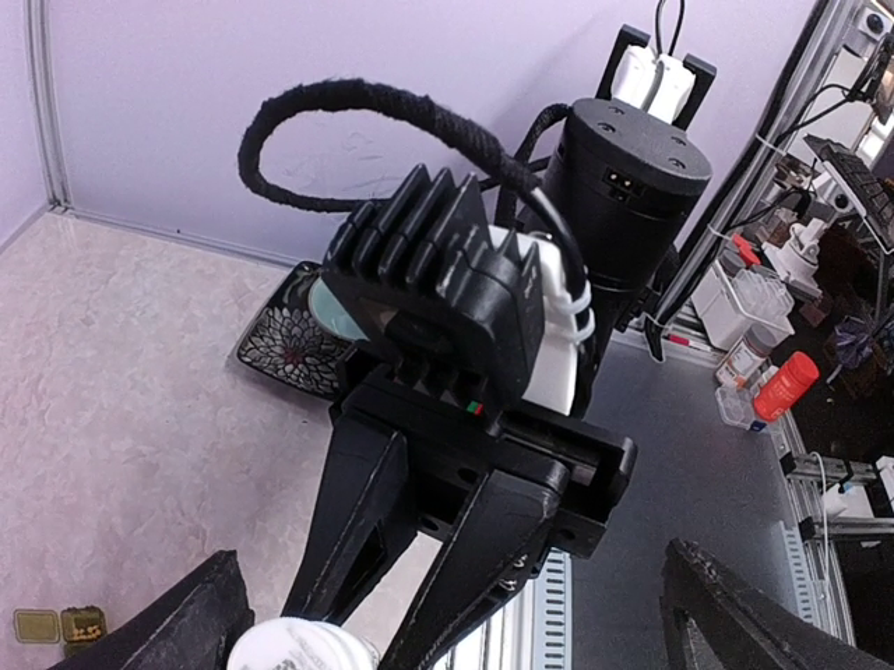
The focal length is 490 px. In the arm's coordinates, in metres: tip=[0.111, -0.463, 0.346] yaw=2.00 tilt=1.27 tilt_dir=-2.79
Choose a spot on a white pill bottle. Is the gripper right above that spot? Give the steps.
White pill bottle: at (284, 642)
Spot straight below the gripper: (431, 605)
Offset right in the image ≈ -0.033 m
Offset up in the image ≈ -0.017 m
Image right, in the arm's axes = (cos(yaw), sin(yaw)) = (cos(2.00), sin(2.00)) = (-0.416, 0.909)
Image up, in the arm's axes = (-sin(yaw), cos(yaw)) = (-0.909, -0.416)
Move = offset right * image right + offset up * image up = -0.033 * (-0.416, 0.909) + (-0.017) * (-0.909, -0.416) = (0.029, -0.023) m
Goal = tip + move = (0.111, -0.463) + (0.029, -0.023) = (0.140, -0.486) m
Distance to move = sqrt(0.029^2 + (-0.023)^2) = 0.037 m
Lined up (within 0.02 m)? 0.037 >= 0.02, so no
